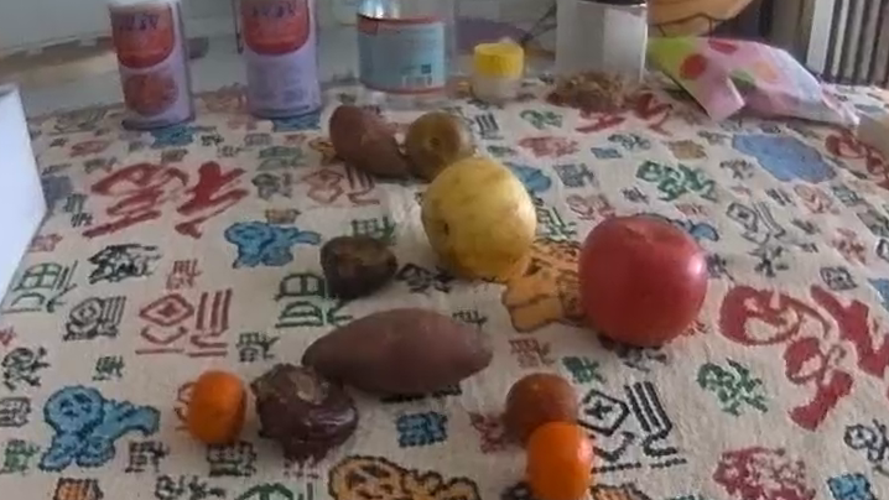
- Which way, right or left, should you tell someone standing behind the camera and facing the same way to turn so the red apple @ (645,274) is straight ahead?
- Right.
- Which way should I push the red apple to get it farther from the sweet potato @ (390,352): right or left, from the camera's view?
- Right.
